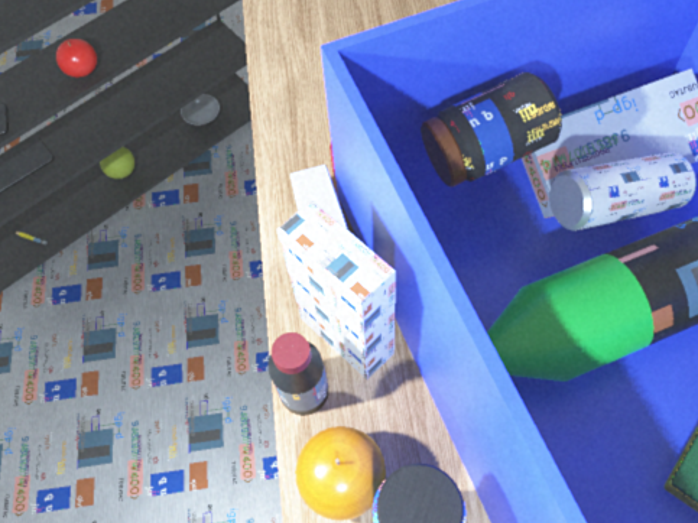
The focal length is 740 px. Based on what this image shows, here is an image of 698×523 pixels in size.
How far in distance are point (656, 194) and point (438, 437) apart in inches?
11.37

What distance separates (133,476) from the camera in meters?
1.517

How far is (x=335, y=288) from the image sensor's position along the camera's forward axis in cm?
54.2

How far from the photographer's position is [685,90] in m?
0.723

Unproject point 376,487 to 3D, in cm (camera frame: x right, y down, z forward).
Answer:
(2.2, 17.7, 58.3)

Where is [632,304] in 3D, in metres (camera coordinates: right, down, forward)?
(0.232, 0.035, 0.601)

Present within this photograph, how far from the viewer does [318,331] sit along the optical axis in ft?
2.253

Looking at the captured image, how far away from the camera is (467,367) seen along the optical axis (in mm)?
494

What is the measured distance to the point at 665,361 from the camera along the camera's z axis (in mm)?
665

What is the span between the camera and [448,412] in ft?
2.017

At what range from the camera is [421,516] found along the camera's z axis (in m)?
0.493

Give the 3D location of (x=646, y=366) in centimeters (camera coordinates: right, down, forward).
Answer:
(26.9, 9.5, 66.4)

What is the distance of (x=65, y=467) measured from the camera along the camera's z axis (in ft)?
5.027
